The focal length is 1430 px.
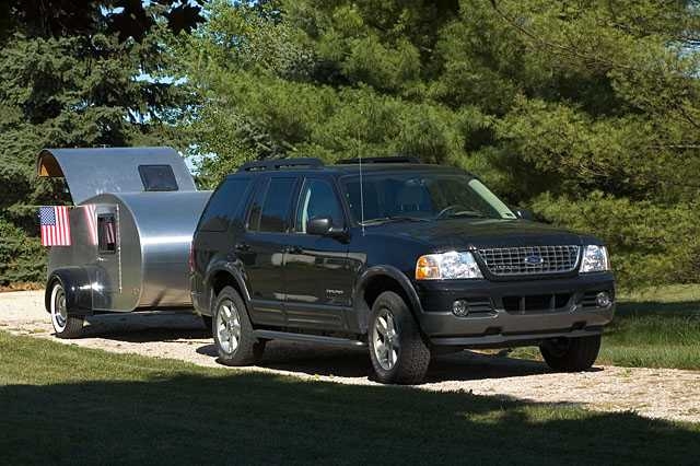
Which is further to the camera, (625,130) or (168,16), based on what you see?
(625,130)

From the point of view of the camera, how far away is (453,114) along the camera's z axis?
27484mm

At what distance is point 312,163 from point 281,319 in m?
1.64

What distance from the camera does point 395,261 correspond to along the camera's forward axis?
12125 millimetres

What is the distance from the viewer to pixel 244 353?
14406 mm

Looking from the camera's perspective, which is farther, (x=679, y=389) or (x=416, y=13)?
(x=416, y=13)

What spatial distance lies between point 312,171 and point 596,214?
7756 mm

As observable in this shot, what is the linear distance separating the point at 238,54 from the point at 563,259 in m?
46.6

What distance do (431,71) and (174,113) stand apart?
23286mm

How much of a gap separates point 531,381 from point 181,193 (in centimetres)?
707

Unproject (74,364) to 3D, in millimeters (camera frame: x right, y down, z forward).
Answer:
(-2692, 1290, 14039)

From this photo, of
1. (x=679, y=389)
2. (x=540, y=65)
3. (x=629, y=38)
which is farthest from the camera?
(x=540, y=65)

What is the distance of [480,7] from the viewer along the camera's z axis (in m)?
24.2

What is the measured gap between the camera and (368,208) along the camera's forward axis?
517 inches

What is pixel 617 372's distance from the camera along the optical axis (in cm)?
1281

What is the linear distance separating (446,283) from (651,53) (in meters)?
8.14

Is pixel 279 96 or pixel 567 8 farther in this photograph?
pixel 279 96

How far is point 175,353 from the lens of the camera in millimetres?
16203

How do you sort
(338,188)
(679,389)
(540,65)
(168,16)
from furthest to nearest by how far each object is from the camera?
1. (540,65)
2. (338,188)
3. (679,389)
4. (168,16)

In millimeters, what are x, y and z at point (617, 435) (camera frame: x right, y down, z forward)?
(1577, 1197, 8461)

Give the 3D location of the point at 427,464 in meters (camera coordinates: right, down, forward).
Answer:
(0.40, 1.20, 7.46)

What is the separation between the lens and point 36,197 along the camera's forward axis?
3784 cm

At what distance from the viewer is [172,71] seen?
135ft
